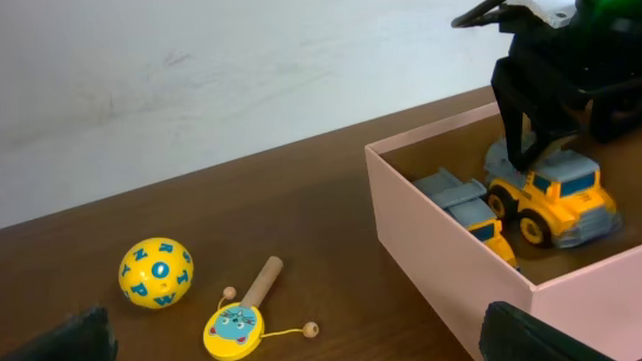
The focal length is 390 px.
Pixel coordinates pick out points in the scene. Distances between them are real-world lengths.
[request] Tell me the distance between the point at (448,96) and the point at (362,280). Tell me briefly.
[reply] Estimated: 0.437 metres.
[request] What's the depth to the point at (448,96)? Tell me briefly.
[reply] Depth: 0.666 metres.
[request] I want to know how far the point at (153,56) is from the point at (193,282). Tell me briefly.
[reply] Somewhere around 0.327 metres.
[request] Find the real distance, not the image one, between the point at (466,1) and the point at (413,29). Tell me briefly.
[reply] My estimate is 0.092 metres.
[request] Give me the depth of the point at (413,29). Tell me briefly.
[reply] Looks like 0.603 metres.
